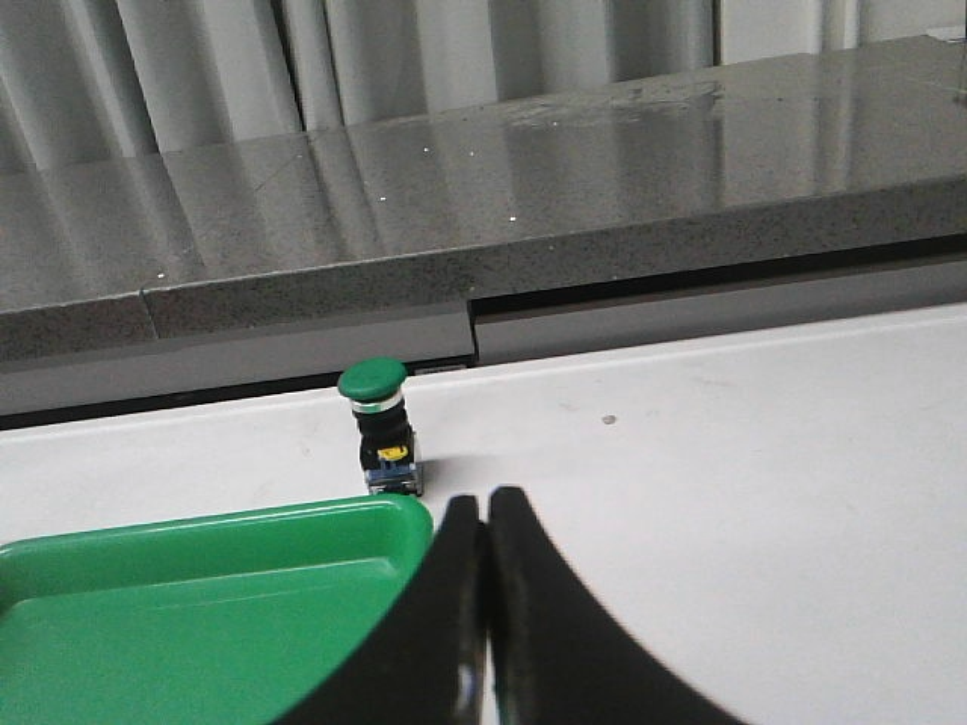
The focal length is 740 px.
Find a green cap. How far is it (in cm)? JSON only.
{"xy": [373, 378], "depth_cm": 40.7}
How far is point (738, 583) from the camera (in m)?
0.342
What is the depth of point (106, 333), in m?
0.544
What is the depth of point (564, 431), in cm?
47.3
